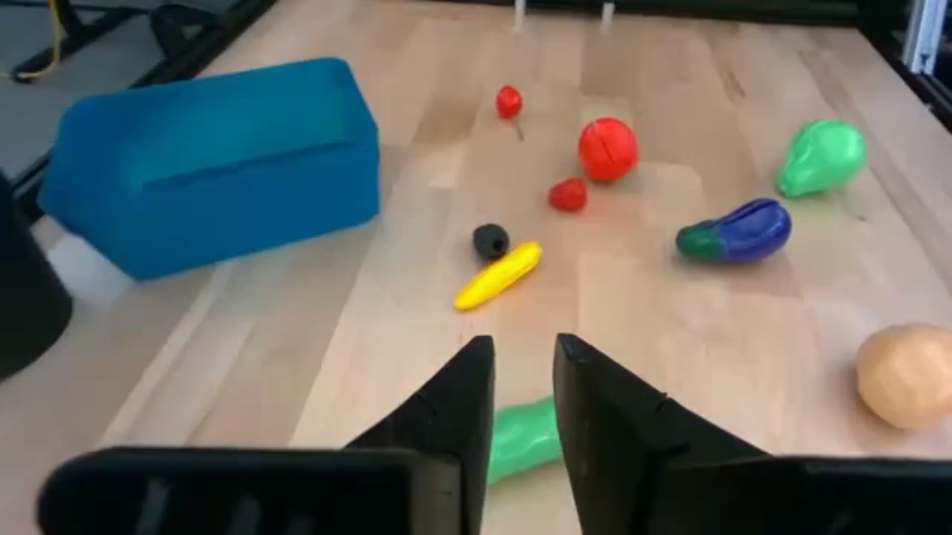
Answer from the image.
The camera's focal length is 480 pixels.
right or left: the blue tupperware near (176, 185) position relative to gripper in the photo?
Left
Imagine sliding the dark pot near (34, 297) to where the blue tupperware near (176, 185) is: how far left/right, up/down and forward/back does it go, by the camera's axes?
Right 2.6 in / up 2.5 in / forward 0.7 in
